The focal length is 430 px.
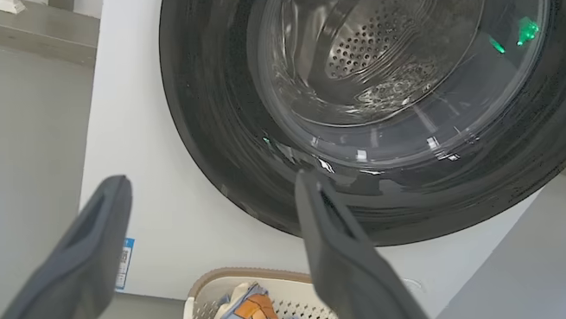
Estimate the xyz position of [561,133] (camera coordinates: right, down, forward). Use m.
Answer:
(0.289, -0.028, 0.478)

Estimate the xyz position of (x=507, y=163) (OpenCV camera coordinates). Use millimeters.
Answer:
(241, 3, 497)

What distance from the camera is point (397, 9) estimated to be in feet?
1.49

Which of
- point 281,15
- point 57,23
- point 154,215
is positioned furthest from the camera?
point 57,23

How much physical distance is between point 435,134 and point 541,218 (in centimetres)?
89.2

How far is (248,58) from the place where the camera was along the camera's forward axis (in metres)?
0.41

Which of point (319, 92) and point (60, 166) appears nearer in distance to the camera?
point (319, 92)

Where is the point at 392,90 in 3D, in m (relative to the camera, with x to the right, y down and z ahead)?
(0.127, -0.081, 0.514)

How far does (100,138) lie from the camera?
0.43 m

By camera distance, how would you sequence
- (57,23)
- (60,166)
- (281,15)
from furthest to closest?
(57,23) → (60,166) → (281,15)

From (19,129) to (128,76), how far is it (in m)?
0.52

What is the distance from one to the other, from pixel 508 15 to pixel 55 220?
2.157 feet

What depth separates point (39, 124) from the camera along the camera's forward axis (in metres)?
0.80

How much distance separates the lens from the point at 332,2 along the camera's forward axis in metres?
0.44

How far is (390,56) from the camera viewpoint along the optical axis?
19.36 inches

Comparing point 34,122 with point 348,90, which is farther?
point 34,122

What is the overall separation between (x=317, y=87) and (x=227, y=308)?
262 mm

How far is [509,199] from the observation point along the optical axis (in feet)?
1.69

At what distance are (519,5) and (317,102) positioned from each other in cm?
22.2

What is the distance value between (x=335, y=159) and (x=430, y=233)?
0.14 meters

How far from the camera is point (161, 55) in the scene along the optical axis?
0.37 metres

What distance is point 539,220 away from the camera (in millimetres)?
1226
